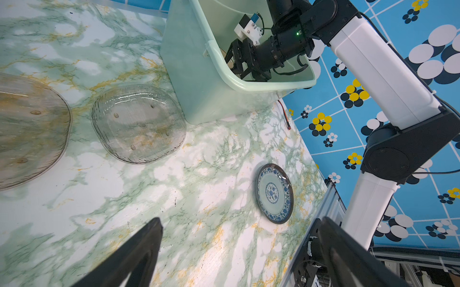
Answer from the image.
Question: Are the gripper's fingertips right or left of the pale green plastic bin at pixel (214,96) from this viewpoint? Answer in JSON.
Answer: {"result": "right"}

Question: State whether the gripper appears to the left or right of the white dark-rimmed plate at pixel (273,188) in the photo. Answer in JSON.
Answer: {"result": "left"}

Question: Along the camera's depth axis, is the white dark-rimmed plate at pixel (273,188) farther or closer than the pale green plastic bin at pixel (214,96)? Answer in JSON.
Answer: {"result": "farther"}

